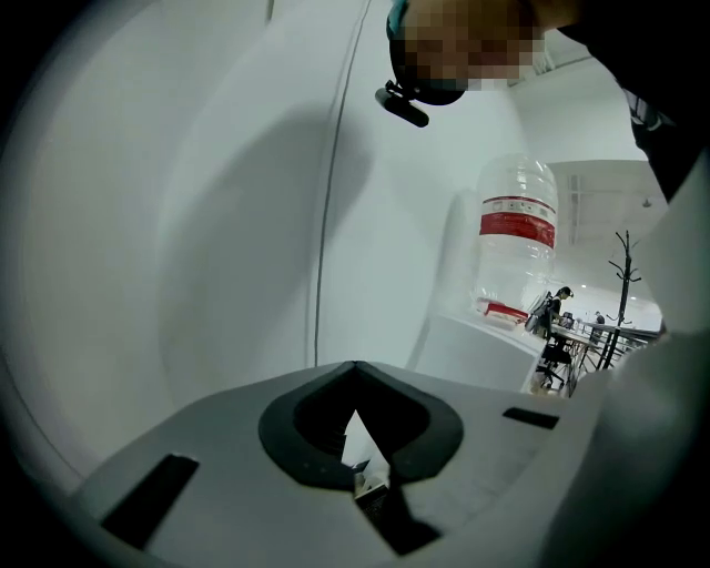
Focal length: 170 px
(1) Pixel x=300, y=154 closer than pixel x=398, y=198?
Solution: Yes.
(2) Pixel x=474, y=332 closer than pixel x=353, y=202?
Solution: No.
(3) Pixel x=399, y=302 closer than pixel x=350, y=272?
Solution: No.
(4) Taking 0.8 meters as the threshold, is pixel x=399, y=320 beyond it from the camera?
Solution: No.
